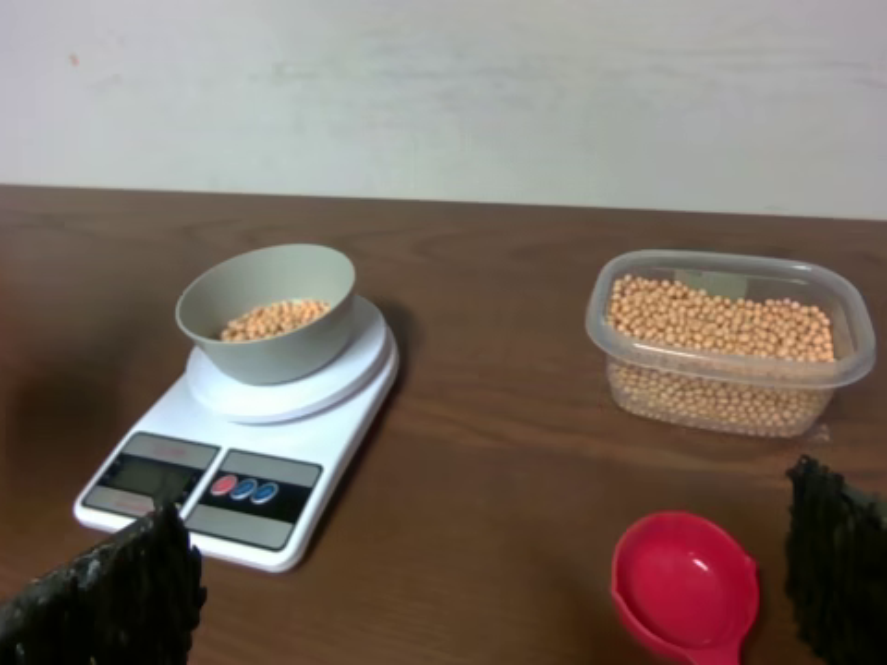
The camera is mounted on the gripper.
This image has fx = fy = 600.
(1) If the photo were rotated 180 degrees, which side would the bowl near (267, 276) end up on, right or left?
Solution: right
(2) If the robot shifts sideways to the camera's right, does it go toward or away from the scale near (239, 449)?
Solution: away from
